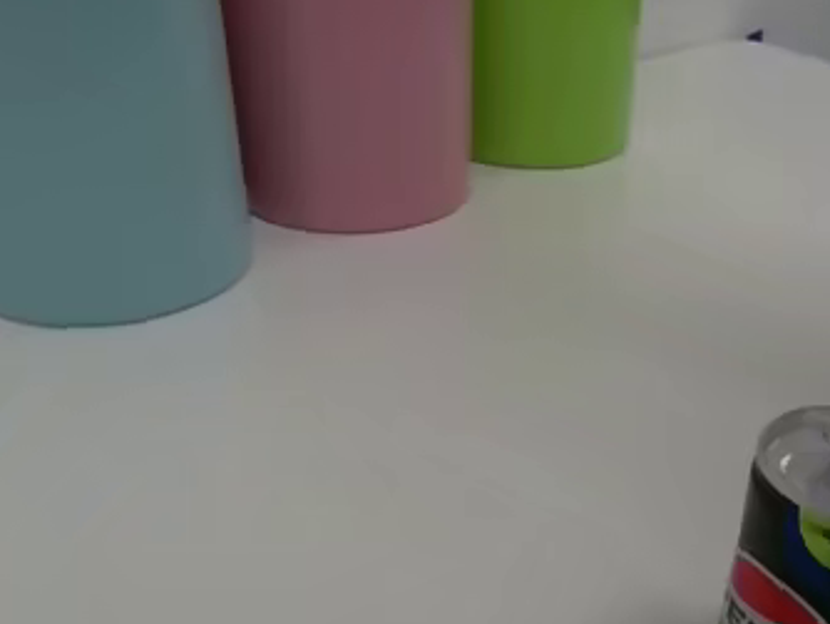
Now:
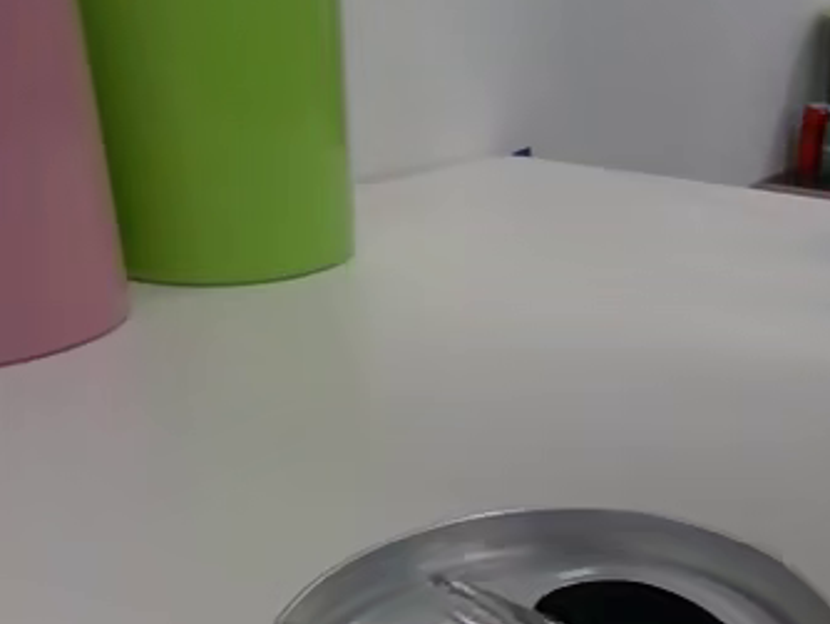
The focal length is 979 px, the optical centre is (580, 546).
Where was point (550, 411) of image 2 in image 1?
[790, 305]
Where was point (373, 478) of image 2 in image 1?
[672, 344]
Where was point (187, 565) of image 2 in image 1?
[565, 390]
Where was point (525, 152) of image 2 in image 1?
[758, 36]
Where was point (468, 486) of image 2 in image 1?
[736, 356]
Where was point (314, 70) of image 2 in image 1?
out of view
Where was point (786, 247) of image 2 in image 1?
out of view
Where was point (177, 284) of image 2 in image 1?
[497, 163]
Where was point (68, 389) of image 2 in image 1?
[447, 251]
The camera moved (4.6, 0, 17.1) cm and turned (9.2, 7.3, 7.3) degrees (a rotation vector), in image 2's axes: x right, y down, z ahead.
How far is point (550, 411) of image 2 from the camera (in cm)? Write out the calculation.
In image 1: (790, 305)
Lens distortion: small
Corrected for the turn = (790, 305) rotated by (-9.2, -7.3, -7.3) degrees = (638, 453)
Parallax in x = 638 - 550 = 88 px
Pixels from centre = 638 - 580 = 58 px
Depth = (focal length * move right - pixels from centre * move ahead) / parallax = (979 * 4.6 - 58 * 17.1) / 88 = (4503.4 - 991.8) / 88 = 3511.6 / 88 = 39.9 cm
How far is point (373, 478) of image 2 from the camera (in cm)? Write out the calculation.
In image 1: (672, 344)
Lens distortion: small
Corrected for the turn = (672, 344) rotated by (-9.2, -7.3, -7.3) degrees = (531, 502)
Parallax in x = 531 - 373 = 158 px
Pixels from centre = 531 - 580 = -49 px
Depth = (focal length * move right - pixels from centre * move ahead) / parallax = (979 * 4.6 - (-49) * 17.1) / 158 = (4503.4 - (-837.9)) / 158 = 5341.3 / 158 = 33.8 cm
